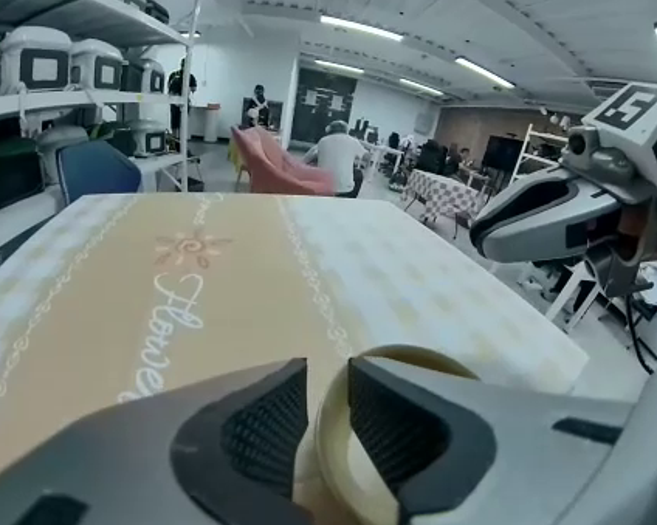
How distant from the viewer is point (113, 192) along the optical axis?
0.801 metres

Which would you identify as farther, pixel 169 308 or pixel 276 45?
pixel 276 45

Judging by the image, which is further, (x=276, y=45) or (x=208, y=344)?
(x=276, y=45)

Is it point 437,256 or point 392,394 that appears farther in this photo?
point 437,256

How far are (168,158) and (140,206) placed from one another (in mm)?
1431

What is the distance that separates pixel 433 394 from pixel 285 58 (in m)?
5.709

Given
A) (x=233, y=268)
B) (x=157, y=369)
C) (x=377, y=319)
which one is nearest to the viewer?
(x=157, y=369)

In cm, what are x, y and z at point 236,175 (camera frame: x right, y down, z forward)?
(-141.4, -131.5, 330.2)

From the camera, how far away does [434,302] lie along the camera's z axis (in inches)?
11.95

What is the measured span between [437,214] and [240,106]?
4.561 metres

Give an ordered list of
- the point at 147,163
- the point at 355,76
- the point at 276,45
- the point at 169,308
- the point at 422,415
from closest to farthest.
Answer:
the point at 422,415 < the point at 169,308 < the point at 147,163 < the point at 276,45 < the point at 355,76

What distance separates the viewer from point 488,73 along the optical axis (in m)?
2.865

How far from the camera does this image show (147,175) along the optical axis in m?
1.756

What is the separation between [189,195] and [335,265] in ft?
1.213

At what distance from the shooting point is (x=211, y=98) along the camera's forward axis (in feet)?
13.467

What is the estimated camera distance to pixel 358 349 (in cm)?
22.0

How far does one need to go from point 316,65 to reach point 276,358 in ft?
20.811

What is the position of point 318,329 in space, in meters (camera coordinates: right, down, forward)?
(-0.010, 0.067, 0.233)

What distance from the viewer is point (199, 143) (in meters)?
4.654

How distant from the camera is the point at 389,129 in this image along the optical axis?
17.040 ft

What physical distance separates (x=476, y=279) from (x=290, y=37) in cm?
568.1

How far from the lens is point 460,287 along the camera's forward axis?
0.347 meters

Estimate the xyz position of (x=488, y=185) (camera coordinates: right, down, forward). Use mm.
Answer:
(3639, -1710, 4528)
